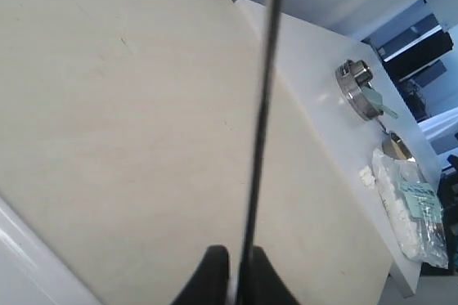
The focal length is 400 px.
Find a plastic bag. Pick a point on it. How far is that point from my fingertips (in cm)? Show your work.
Where the fingertips would meet: at (238, 272), depth ≈ 12.0 cm
Plastic bag: at (411, 204), depth ≈ 95.5 cm
Forward = object depth - fingertip depth = 95.5 - 12.0 = 83.5 cm
Right of the fingertips ≈ 42.1 cm
Down from the fingertips ≈ 5.9 cm
Total distance = sqrt(forward^2 + right^2 + down^2) = sqrt(83.5^2 + 42.1^2 + 5.9^2) = 93.7 cm
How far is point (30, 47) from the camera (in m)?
0.396
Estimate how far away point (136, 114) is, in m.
0.464
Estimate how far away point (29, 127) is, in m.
0.348
